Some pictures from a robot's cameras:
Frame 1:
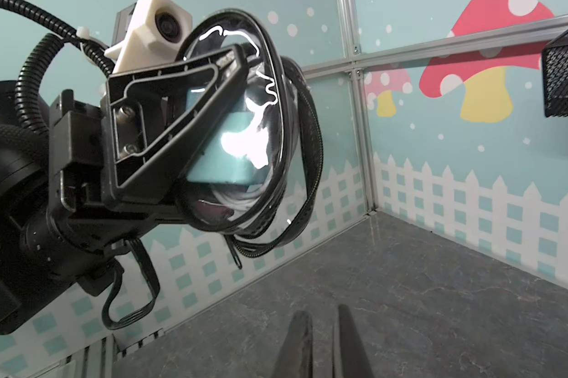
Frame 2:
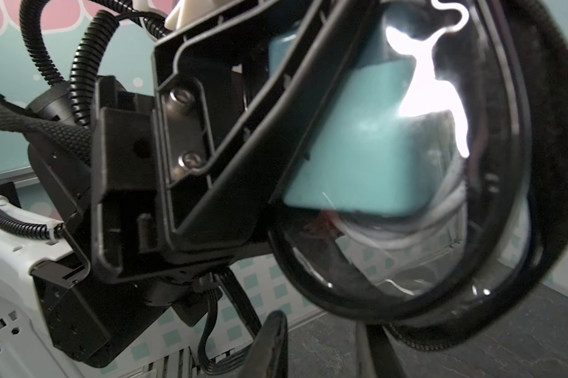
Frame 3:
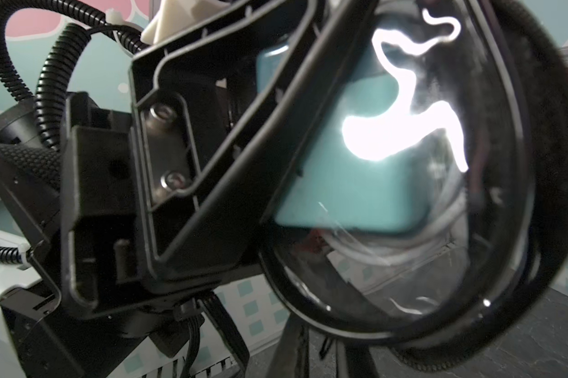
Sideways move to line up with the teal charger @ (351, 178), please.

0.3 in right.

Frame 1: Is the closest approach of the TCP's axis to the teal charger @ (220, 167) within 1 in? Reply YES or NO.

NO.

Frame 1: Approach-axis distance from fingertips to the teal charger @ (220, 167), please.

2.6 in.

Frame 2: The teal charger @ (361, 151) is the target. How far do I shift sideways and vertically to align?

0.4 in right, then 2.3 in up.

